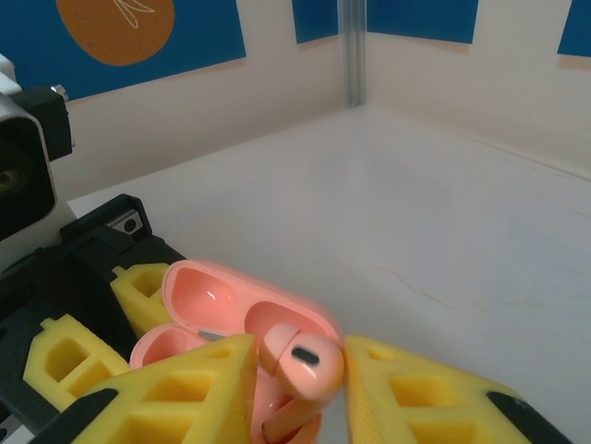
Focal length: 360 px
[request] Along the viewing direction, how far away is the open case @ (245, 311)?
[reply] Roughly 103 millimetres.
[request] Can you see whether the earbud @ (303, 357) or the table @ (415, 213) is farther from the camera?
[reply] The table sits farther back.
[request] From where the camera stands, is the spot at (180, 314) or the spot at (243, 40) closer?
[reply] The spot at (180, 314) is nearer.
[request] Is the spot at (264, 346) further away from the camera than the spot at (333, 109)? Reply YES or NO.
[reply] NO
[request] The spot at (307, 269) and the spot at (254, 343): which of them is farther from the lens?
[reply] The spot at (307, 269), it's more distant.
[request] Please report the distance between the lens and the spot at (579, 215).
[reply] 390 millimetres from the camera.
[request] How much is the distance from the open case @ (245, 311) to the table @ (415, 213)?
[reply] ~364 millimetres
